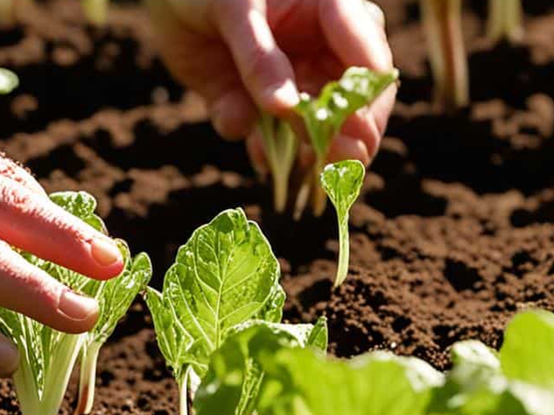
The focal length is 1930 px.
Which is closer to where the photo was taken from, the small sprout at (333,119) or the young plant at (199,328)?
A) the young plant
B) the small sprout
A)
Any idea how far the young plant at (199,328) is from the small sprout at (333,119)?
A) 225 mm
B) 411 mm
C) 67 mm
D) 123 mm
A)
